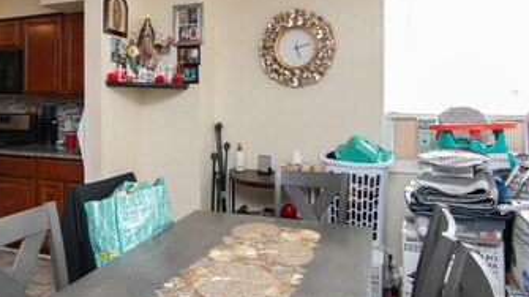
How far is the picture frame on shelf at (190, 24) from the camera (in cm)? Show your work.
Edges: (188, 3), (188, 45)
Actual span ≈ 34.1 cm
Apparent span = 45 − 3 = 42 px
Focal length ≈ 420 px
Distance = focal length × actual span ÷ apparent span = 420 × 34.1 ÷ 42 = 341.0 cm
